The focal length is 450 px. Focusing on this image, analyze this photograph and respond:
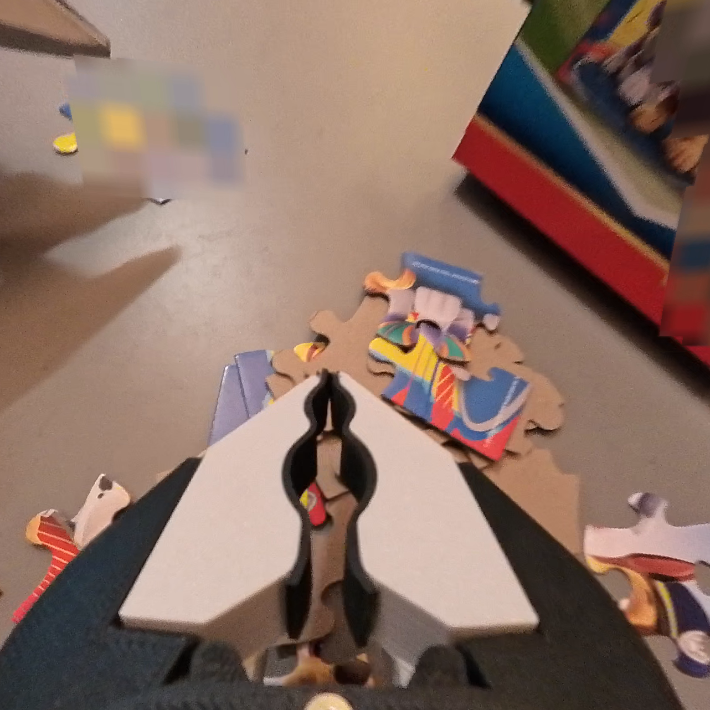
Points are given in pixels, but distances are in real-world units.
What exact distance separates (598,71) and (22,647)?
25.9 centimetres

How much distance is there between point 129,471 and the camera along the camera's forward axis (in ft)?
0.564

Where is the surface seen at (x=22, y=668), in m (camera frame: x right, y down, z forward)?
(-0.044, 0.041, 0.051)

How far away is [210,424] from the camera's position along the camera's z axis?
18.5cm

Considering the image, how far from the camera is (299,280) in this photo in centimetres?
22.6

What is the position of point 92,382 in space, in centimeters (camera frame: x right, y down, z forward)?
(-11.5, 1.3, 18.8)

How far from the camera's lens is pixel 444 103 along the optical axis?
300 millimetres

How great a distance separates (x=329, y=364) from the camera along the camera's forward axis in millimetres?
200

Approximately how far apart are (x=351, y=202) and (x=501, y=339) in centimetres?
10.8

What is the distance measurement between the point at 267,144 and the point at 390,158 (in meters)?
0.070

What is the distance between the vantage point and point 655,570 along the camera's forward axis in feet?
0.586

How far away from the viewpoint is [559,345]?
22.7 cm

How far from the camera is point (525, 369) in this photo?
0.218 metres

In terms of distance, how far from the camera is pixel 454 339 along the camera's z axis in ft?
0.704

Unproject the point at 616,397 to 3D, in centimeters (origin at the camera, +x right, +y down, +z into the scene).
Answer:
(12.2, 2.2, 21.6)
